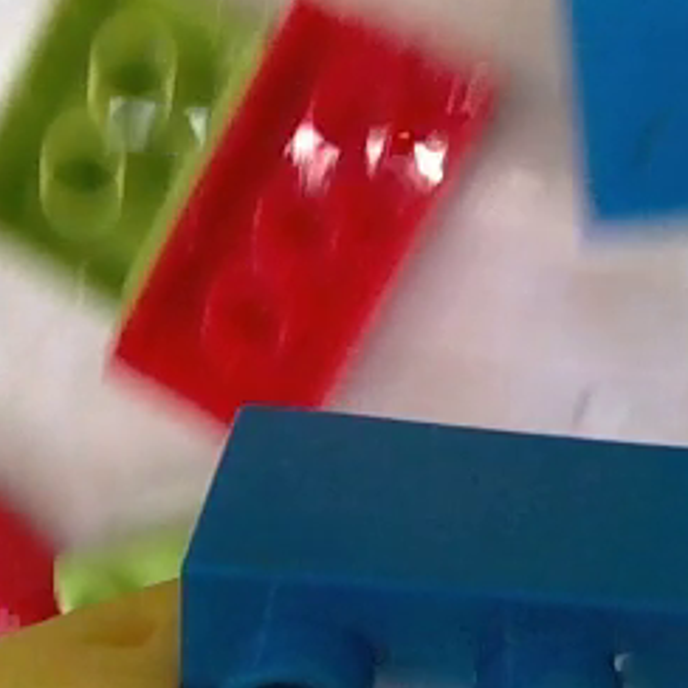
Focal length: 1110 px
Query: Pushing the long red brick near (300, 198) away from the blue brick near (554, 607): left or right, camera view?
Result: left
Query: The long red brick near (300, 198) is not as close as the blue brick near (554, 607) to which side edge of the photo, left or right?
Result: right
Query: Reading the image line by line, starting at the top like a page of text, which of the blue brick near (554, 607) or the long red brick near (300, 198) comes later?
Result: the blue brick
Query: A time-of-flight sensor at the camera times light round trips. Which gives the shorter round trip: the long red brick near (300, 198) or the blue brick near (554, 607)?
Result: the blue brick
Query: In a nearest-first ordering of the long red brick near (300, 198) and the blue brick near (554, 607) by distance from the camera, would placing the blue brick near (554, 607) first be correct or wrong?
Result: correct
